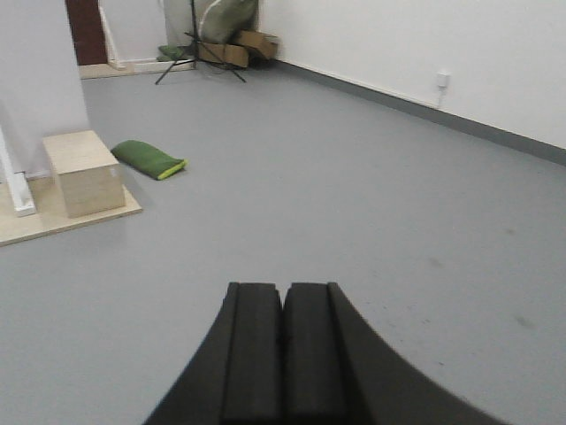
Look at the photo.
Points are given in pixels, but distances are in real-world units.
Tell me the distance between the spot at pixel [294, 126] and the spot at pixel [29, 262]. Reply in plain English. I'd say 1.97 meters.
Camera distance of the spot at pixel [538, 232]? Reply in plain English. Estimated at 1.89 meters.
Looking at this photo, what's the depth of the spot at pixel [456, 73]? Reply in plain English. 3.05 meters or so.
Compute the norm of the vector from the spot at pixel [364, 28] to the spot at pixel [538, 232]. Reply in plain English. Somewhere around 2.41 meters.
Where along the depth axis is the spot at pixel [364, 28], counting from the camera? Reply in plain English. Looks like 3.69 meters.
